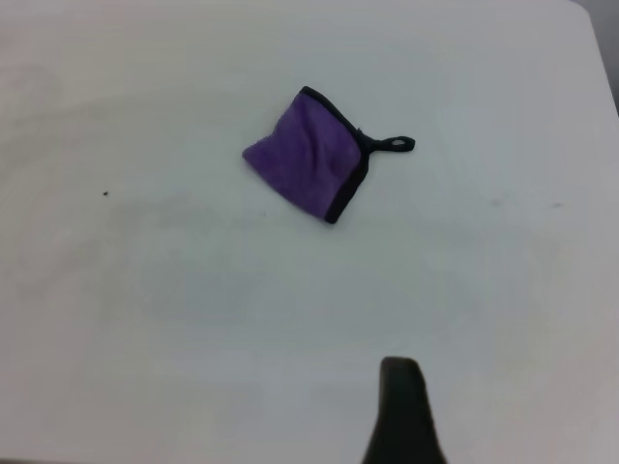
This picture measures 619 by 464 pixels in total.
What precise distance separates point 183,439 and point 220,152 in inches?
11.14

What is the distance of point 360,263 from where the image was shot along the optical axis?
0.535 meters

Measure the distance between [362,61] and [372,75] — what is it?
0.083ft

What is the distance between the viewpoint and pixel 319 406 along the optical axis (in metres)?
0.467

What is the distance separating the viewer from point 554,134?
0.618m

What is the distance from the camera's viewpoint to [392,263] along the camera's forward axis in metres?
0.535

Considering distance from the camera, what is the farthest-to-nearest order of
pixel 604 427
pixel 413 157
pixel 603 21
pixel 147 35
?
1. pixel 603 21
2. pixel 147 35
3. pixel 413 157
4. pixel 604 427

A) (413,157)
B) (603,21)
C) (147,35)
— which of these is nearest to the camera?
(413,157)

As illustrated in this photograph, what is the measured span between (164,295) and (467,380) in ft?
0.869

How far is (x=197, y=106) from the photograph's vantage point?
632mm

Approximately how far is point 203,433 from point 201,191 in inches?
9.04

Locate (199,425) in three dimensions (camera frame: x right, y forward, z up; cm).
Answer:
(-8.1, 45.8, -14.6)

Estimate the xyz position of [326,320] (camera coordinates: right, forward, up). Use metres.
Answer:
(0.019, 0.505, -0.072)

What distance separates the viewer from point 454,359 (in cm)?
48.9

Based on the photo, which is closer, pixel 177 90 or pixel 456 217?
pixel 456 217

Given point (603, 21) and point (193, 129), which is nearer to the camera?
point (193, 129)

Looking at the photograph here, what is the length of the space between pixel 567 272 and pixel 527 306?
0.055 m

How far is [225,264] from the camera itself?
532mm

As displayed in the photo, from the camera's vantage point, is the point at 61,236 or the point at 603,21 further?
the point at 603,21

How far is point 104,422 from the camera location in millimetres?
459

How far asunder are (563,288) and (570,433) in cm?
12.7

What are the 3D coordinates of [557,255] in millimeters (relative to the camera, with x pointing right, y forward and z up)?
(232, 542, -17)

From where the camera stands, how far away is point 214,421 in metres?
0.460
